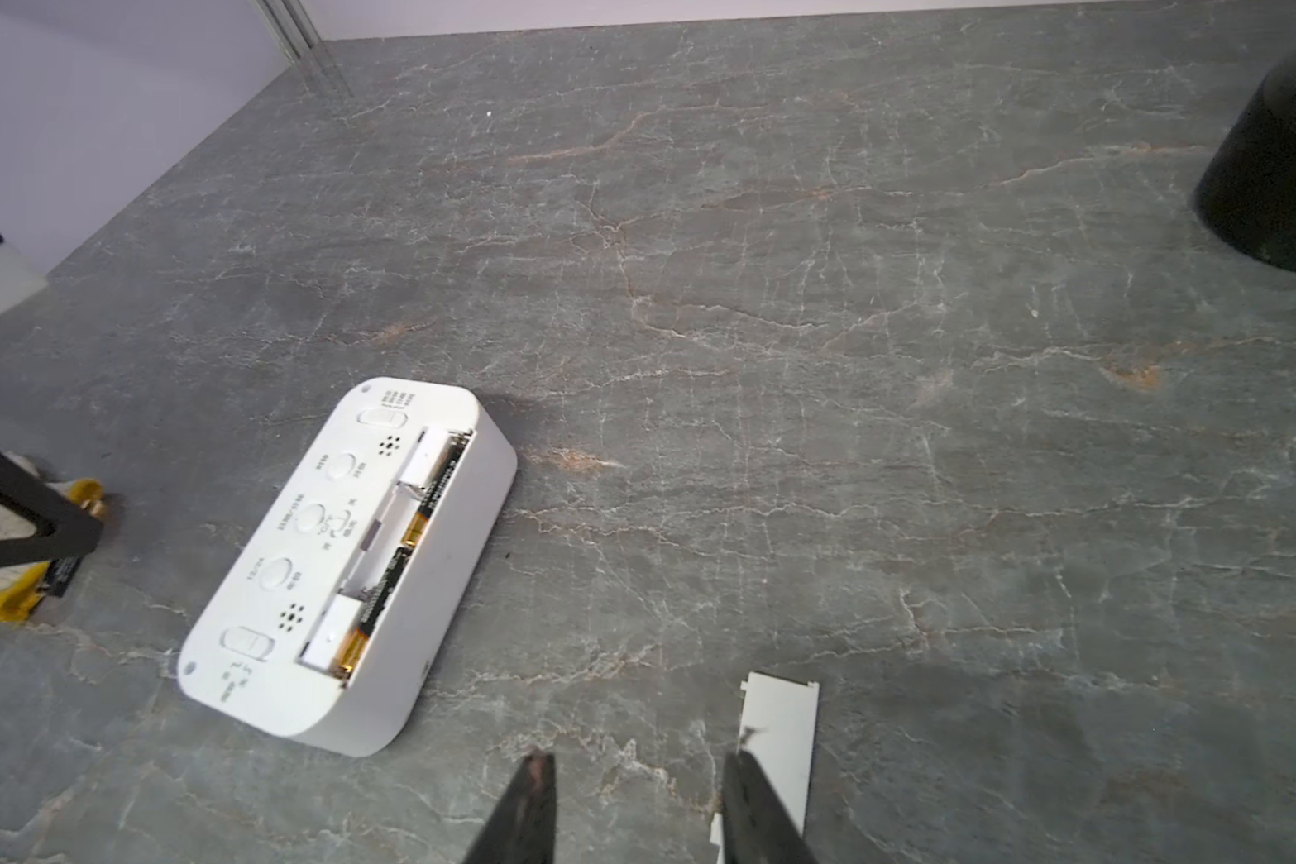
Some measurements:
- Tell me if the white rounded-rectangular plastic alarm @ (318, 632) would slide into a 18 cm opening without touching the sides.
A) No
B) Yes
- B) Yes
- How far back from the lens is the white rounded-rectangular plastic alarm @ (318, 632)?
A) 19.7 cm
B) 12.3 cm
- A) 19.7 cm
